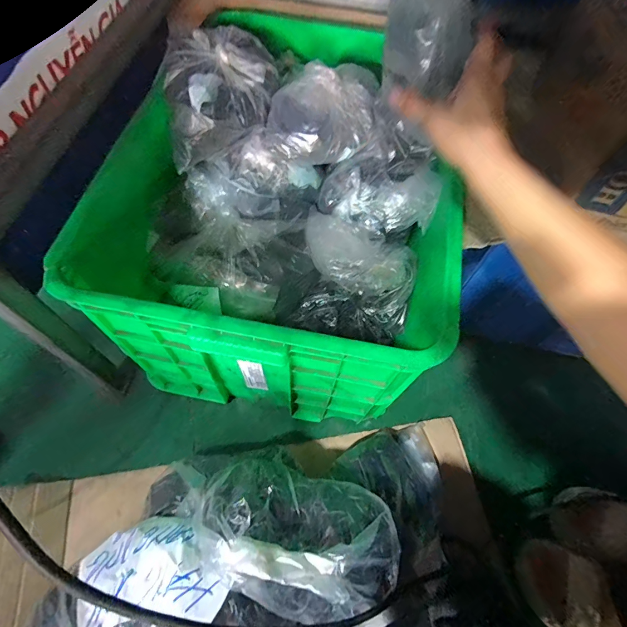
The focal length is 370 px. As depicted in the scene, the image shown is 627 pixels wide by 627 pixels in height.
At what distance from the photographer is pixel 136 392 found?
1.930ft

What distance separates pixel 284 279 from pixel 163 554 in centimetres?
36.1

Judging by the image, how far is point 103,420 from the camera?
0.577m

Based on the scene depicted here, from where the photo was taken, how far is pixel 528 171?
0.939 feet

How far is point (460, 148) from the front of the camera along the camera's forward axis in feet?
0.994

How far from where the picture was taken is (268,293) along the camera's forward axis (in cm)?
54.2

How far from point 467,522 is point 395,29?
25.48 inches

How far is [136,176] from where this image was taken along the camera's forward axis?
0.486 metres

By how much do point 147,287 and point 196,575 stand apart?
35.1 centimetres

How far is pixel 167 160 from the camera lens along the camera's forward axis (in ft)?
1.691

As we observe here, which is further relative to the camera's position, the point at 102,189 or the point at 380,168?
the point at 380,168

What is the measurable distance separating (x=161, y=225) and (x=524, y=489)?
26.14 inches

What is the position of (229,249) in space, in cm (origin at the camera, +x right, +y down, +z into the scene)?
(-12.1, -9.1, 52.5)

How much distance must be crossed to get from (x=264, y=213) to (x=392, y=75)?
0.815 feet

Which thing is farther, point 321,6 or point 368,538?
point 321,6

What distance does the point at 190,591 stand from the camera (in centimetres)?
34.8

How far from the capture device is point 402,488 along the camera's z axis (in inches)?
18.61

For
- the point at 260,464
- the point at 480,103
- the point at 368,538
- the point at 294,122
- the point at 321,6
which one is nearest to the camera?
the point at 480,103

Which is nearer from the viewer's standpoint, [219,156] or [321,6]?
[219,156]

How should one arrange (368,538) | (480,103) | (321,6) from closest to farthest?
(480,103) < (368,538) < (321,6)

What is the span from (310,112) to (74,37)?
29.0 centimetres

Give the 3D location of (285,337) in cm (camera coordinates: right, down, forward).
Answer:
(-2.6, 2.3, 34.7)

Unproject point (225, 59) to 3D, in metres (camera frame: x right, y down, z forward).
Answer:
(-0.121, -0.346, 0.501)
